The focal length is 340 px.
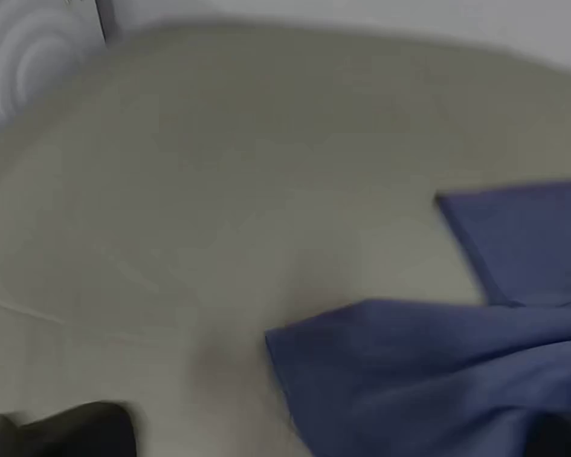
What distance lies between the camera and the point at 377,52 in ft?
1.92

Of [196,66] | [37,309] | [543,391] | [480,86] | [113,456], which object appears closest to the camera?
[113,456]

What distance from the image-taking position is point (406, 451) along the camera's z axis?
0.14 meters

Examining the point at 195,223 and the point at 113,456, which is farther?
the point at 195,223

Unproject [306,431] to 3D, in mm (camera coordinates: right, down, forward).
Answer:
(9, 109, 163)

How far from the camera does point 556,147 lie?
34.4 centimetres

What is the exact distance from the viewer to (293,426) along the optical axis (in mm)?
166

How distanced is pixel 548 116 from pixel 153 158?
1.828ft

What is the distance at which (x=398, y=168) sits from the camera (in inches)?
12.25

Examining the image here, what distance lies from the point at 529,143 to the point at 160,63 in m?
0.62

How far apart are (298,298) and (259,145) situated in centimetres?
18.8

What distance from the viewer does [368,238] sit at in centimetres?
25.4

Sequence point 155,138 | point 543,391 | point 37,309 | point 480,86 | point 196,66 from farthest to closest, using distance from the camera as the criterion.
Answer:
point 196,66 → point 480,86 → point 155,138 → point 37,309 → point 543,391

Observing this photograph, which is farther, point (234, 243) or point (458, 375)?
point (234, 243)

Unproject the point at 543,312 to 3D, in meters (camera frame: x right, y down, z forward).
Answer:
(0.175, 0.056, 0.184)

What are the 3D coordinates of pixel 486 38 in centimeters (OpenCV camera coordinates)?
(52.5, -53.2, 73.4)

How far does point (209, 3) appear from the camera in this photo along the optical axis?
0.89 m

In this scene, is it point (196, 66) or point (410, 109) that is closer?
point (410, 109)

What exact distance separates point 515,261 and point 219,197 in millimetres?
253

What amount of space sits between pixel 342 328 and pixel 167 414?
119 mm

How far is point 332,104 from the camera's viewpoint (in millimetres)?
409

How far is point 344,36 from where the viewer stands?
0.67 meters

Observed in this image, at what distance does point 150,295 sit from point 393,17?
90.8 centimetres
